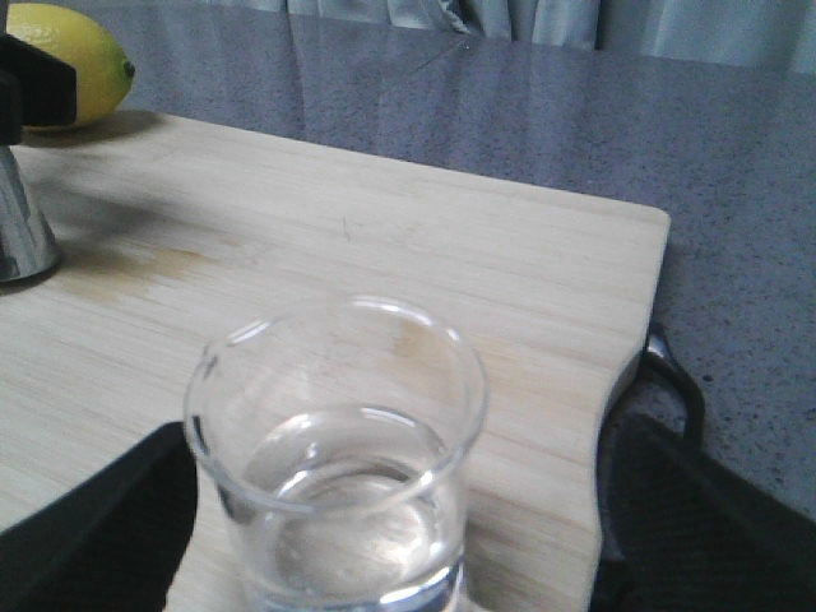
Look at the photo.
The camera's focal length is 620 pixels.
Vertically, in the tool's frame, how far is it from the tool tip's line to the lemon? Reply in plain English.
It's 8.2 centimeters up.
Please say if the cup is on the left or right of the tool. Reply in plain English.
Going by the photo, left.
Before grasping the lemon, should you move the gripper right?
no
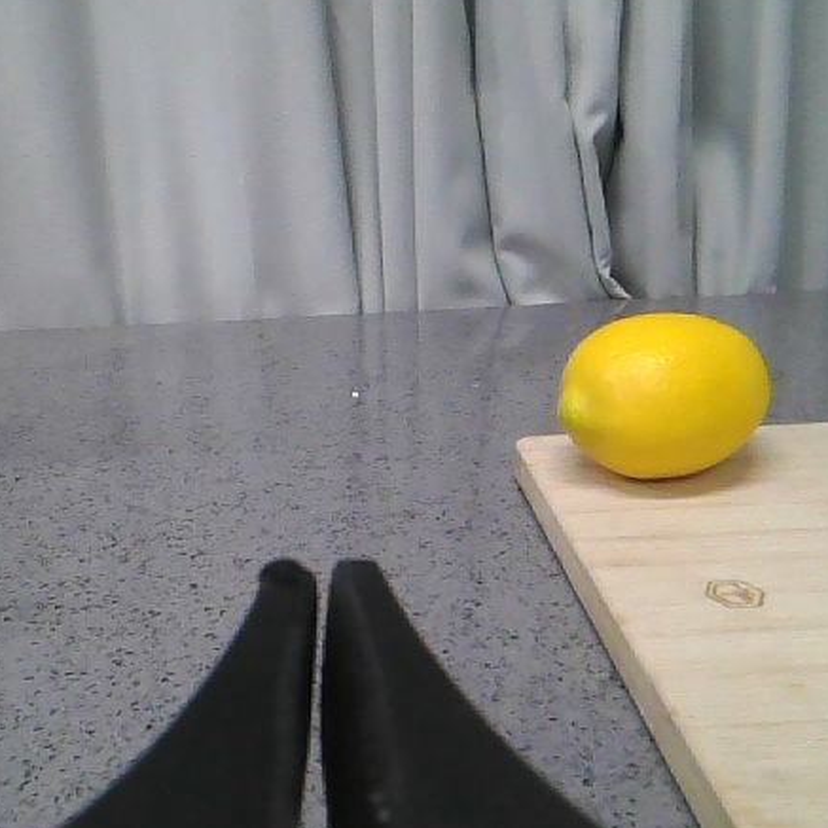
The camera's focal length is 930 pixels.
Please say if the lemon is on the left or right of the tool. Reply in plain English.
Going by the photo, right.
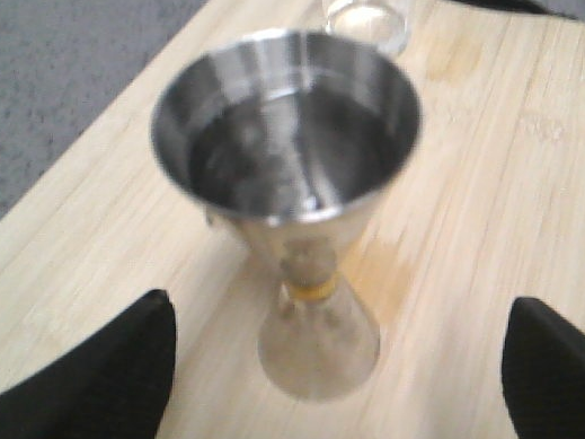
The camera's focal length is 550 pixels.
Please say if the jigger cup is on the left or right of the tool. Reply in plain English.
Going by the photo, left.
